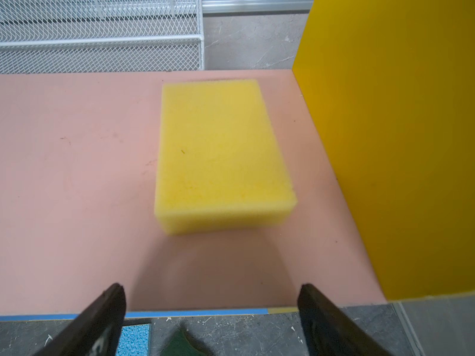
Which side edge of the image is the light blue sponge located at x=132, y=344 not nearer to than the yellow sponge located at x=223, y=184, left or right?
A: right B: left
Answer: A
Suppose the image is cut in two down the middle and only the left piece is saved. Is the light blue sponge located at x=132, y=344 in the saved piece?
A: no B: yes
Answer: B
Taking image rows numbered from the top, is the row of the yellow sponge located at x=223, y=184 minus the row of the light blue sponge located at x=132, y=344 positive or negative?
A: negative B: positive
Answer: A
